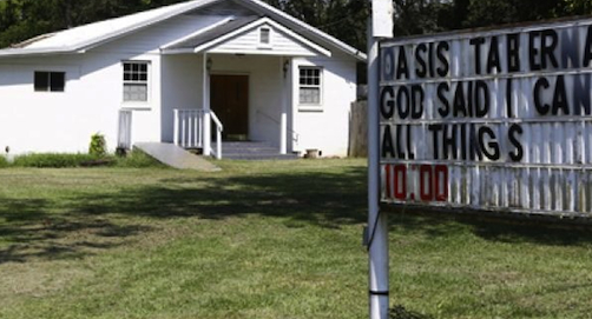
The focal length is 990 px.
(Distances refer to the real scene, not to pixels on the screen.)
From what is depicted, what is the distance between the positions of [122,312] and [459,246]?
4.59 meters

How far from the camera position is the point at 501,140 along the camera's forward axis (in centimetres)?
569

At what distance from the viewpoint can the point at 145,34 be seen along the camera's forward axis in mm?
29026

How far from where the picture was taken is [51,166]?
86.6ft

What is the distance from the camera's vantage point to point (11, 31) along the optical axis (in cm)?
5919

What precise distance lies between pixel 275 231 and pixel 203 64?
17.4m

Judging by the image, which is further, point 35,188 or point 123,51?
point 123,51

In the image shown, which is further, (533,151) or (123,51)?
(123,51)

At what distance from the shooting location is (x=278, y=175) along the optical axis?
22447mm

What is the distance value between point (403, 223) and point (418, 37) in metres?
7.15

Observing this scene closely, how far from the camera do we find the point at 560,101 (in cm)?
536

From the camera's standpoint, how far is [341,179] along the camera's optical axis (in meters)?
21.4

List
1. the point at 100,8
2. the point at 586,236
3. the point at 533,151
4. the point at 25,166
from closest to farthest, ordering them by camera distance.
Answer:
the point at 533,151 < the point at 586,236 < the point at 25,166 < the point at 100,8

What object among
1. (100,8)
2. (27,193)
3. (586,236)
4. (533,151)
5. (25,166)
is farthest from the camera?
(100,8)

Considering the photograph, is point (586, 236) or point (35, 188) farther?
point (35, 188)

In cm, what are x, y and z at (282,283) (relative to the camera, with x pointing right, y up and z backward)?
(-12, -112, -896)

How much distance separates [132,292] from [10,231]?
4572mm

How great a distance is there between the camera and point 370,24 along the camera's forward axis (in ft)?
21.3

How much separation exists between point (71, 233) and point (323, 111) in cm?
1900

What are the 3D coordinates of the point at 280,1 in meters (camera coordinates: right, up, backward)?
(-0.80, 7.89, -49.46)

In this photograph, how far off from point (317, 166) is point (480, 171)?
20217 mm

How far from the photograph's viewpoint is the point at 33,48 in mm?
27114

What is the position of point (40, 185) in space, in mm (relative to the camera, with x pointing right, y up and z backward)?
(-4960, -504, -19320)
